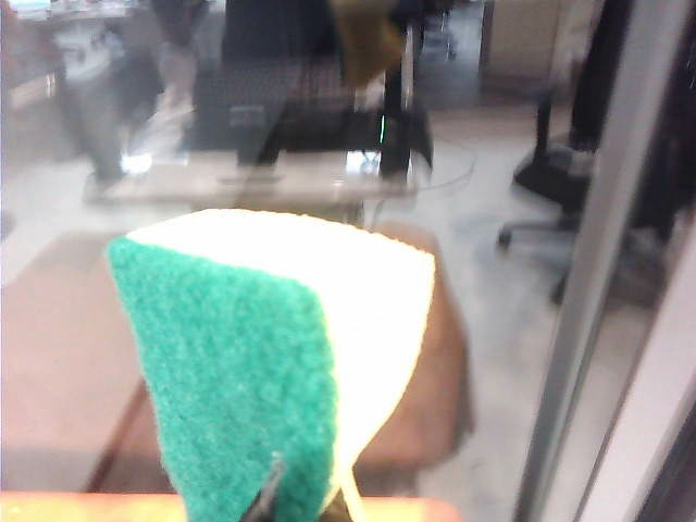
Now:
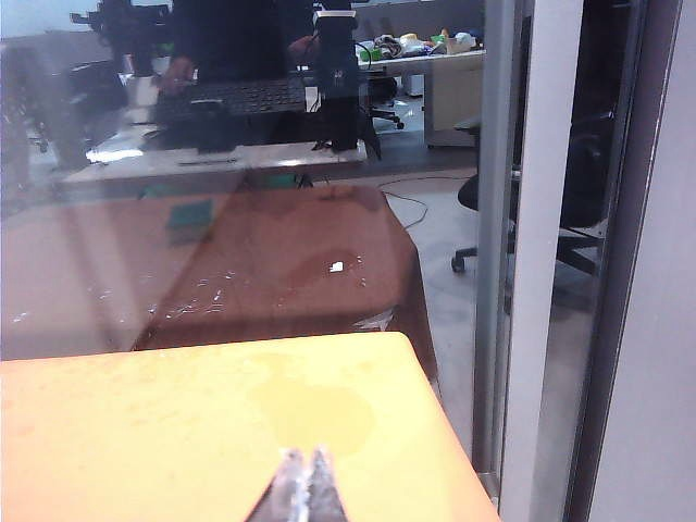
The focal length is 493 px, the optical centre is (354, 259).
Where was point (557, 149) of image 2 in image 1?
[653, 432]
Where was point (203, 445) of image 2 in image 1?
out of view
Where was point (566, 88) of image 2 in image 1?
[677, 387]
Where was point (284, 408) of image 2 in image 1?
out of view
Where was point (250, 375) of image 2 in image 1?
out of view
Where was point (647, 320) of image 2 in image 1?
out of view
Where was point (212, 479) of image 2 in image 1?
out of view
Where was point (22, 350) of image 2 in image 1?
[71, 480]
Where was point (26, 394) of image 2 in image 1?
out of view
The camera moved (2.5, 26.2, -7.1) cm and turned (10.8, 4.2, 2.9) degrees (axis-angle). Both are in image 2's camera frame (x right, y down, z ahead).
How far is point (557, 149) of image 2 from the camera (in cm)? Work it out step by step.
In image 1: (653, 432)
Lens distortion: small
Without the rotation = (653, 432) rotated by (-10.8, -4.2, -2.9) degrees = (639, 519)
Parallax in y = 519 - 149 = 370 px
Pixels from centre = 519 - 259 = 260 px
Depth = (focal length * move down - pixels from centre * move ahead) / parallax = (493 * 26.2 - 260 * (-7.1)) / 370 = (12916.6 - (-1846)) / 370 = 14762.6 / 370 = 39.9 cm
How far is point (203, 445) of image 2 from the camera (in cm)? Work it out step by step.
In image 1: out of view, so can't triangulate
Depth ~ 39.1 cm
